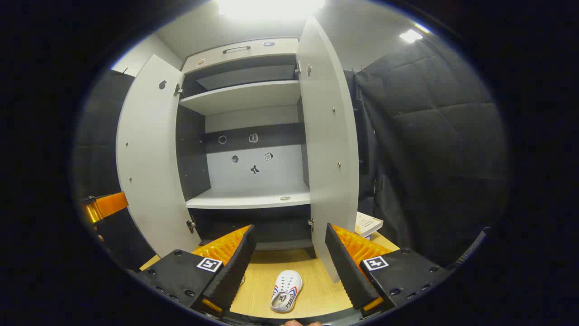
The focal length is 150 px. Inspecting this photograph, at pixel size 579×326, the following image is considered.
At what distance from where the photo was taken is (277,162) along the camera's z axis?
2.342 feet

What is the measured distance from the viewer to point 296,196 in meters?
0.483

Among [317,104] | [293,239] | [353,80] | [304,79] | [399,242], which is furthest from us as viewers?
[353,80]

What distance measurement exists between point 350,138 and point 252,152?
59.6 centimetres

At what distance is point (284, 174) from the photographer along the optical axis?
2.373 ft

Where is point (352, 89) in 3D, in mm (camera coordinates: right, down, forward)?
(537, -744, 985)

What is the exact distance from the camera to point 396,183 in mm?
759

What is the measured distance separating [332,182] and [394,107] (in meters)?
0.858

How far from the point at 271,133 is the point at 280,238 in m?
0.541

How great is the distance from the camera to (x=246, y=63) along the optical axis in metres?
0.436

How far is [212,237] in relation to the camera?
0.465 meters

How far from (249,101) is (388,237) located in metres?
1.296

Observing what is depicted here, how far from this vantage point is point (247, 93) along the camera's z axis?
0.474 metres

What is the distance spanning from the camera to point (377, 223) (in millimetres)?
516

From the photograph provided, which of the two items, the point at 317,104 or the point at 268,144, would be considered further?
the point at 268,144

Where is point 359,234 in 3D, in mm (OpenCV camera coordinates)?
(285, 314, 481)

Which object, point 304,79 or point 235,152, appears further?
point 235,152
